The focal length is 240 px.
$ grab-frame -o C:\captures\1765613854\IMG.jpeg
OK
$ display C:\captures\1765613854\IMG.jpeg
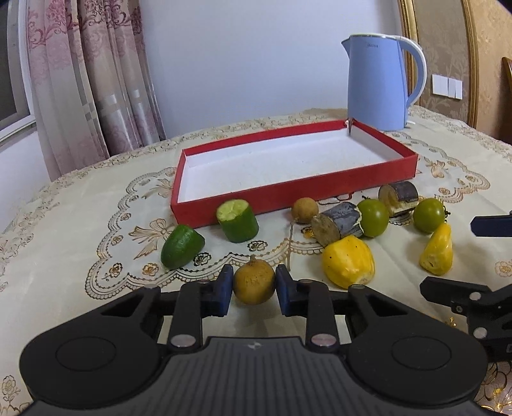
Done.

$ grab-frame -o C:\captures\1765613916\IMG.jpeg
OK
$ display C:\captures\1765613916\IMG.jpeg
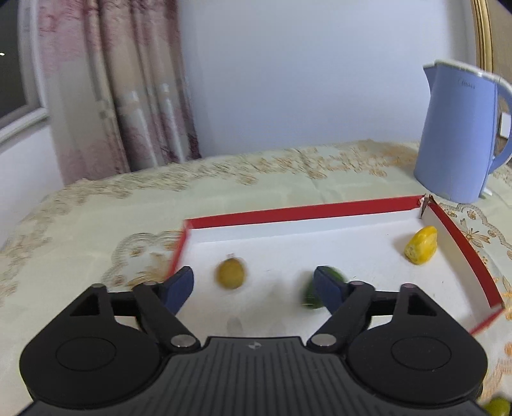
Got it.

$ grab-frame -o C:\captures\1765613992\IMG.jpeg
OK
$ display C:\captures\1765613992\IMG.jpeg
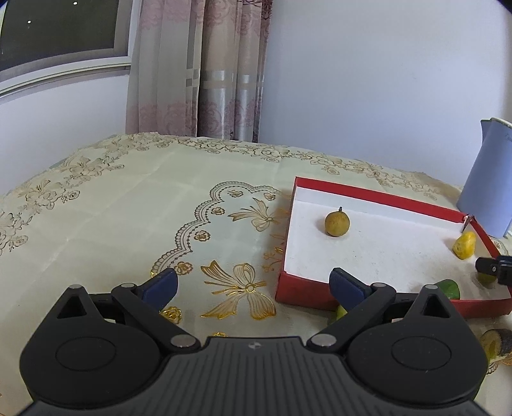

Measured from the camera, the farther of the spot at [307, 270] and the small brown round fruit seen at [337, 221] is the small brown round fruit seen at [337, 221].
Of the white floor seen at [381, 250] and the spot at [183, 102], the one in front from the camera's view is the white floor seen at [381, 250].
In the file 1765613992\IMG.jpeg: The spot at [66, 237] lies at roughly 22.1 cm from the camera.
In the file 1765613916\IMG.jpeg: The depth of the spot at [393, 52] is 70.4 cm.
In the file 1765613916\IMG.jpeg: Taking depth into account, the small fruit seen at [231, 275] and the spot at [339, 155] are 37.2 cm apart.
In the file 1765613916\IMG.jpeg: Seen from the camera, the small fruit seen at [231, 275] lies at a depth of 21.9 cm.
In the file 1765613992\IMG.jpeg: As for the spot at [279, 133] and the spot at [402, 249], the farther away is the spot at [279, 133].
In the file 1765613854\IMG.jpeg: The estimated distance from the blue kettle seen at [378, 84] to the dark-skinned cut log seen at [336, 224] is 43.5 cm.
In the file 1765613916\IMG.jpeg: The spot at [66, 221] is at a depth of 36.8 cm.
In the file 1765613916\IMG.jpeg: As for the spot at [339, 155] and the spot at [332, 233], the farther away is the spot at [339, 155].
